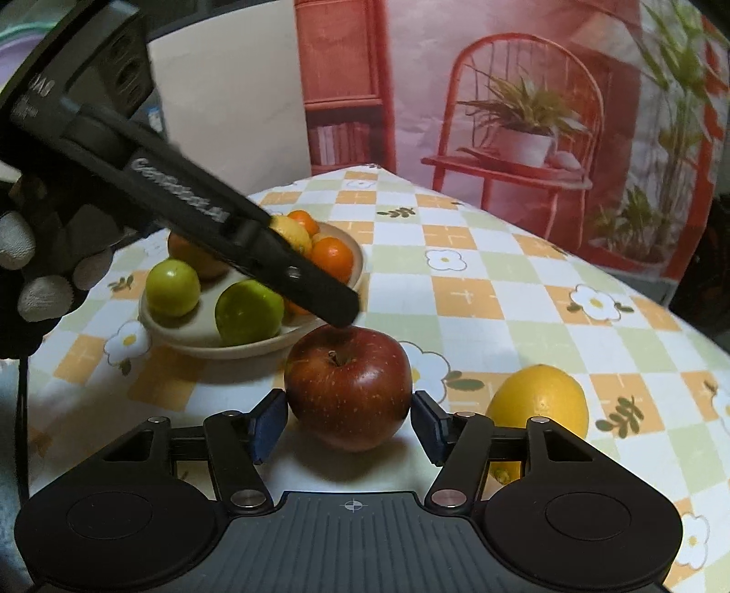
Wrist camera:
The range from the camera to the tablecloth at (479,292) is 28 cm.
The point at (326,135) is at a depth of 74 cm.
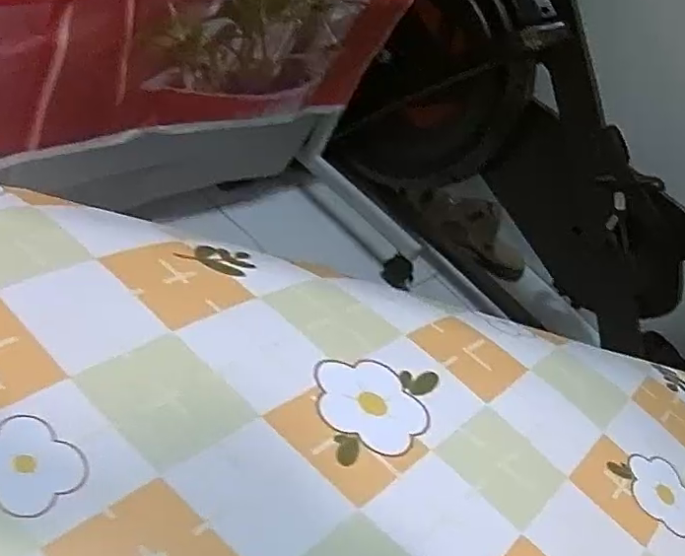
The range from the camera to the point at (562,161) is 112 cm.
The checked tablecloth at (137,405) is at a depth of 25 cm.
